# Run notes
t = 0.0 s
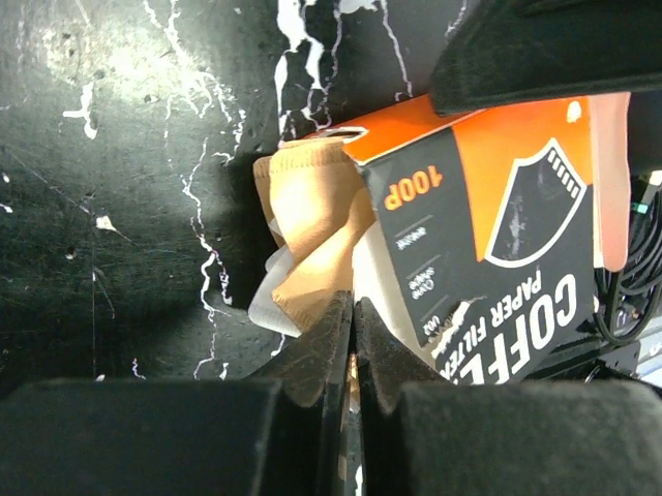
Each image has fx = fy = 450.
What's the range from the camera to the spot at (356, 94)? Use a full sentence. From where the picture was taken, the spot at (356, 94) is about 19.2 cm away.
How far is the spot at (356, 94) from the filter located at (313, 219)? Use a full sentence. The straight-line distance between the spot at (356, 94) and the filter located at (313, 219) is 7.3 cm.
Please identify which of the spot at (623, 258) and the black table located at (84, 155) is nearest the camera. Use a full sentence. Between the spot at (623, 258) and the black table located at (84, 155), the one closer to the camera is the black table located at (84, 155).
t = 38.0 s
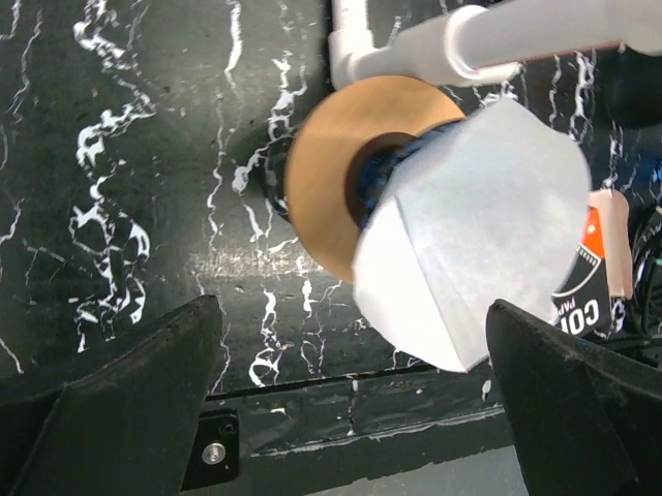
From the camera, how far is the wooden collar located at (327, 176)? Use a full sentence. The distance from the camera to the wooden collar located at (327, 176) is 23.7 cm.
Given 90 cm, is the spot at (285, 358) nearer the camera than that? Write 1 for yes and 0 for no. 1
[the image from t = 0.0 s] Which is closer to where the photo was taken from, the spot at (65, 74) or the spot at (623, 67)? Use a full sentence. Out of the spot at (65, 74) and the spot at (623, 67), closest to the camera is the spot at (623, 67).
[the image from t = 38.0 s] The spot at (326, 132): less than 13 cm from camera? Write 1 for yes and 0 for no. 0
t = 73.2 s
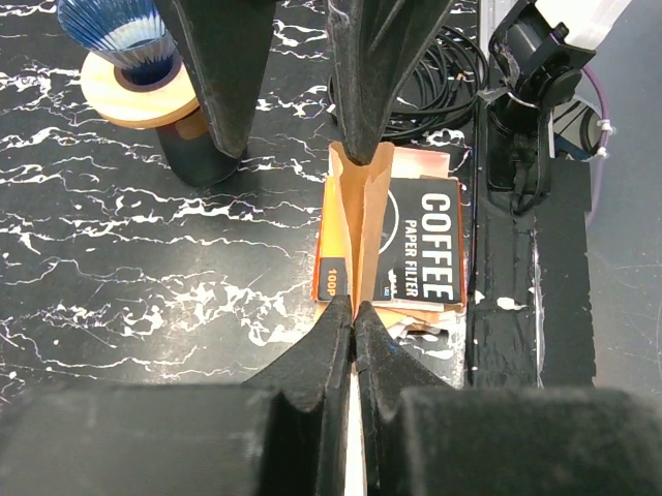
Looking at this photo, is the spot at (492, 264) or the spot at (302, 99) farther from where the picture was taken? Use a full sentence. Of the spot at (492, 264) and the spot at (302, 99), the one farther from the camera is the spot at (302, 99).
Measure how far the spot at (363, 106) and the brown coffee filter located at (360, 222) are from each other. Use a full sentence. The spot at (363, 106) and the brown coffee filter located at (360, 222) are 4.1 cm apart.
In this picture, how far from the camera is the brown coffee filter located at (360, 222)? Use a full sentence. The image puts the brown coffee filter located at (360, 222) at a depth of 13.7 cm.
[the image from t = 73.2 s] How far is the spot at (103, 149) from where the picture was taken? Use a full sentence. Seen from the camera, the spot at (103, 149) lies at a depth of 55.7 cm.
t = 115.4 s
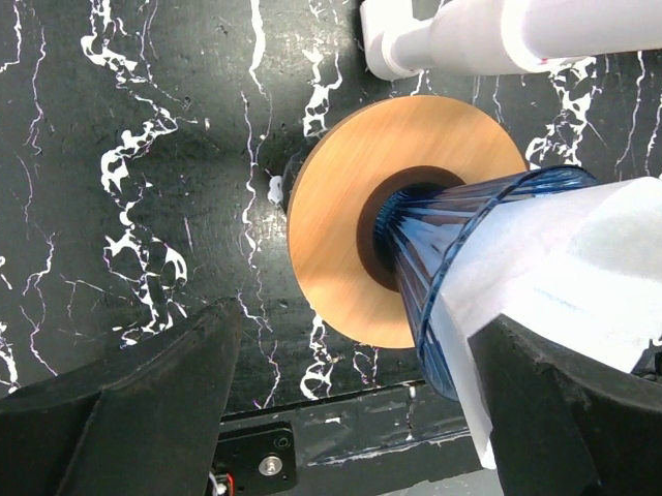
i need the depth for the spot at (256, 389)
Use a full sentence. The spot at (256, 389) appears at a camera distance of 37.4 cm.
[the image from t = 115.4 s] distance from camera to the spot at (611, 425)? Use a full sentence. The camera depth at the spot at (611, 425) is 6.2 cm.
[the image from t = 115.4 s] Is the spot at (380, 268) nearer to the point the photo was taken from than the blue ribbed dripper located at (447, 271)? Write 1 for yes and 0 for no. 0
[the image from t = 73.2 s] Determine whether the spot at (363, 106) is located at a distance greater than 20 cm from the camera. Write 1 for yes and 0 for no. 0
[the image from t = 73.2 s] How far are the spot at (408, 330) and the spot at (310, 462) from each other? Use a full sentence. Measured point to point, the spot at (408, 330) and the spot at (310, 462) are 40.0 cm apart.
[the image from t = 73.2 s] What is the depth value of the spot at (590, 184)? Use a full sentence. The distance from the camera to the spot at (590, 184) is 48.7 cm.
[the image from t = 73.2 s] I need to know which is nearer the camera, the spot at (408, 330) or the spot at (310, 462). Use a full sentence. Between the spot at (408, 330) and the spot at (310, 462), the one closer to the camera is the spot at (310, 462).
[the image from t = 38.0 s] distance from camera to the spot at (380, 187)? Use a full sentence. From the lens, the spot at (380, 187) is about 24.0 cm away.
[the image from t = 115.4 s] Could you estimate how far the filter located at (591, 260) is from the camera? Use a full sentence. The range from the camera to the filter located at (591, 260) is 13.2 cm.
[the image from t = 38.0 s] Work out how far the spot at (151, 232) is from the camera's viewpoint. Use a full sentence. The z-distance from the camera to the spot at (151, 232) is 35.0 cm.
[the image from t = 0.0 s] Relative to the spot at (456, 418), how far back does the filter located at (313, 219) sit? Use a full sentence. The filter located at (313, 219) is farther from the camera than the spot at (456, 418) by 11.8 cm.
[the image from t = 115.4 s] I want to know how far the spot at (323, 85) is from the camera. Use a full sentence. The spot at (323, 85) has a depth from the camera of 31.3 cm.
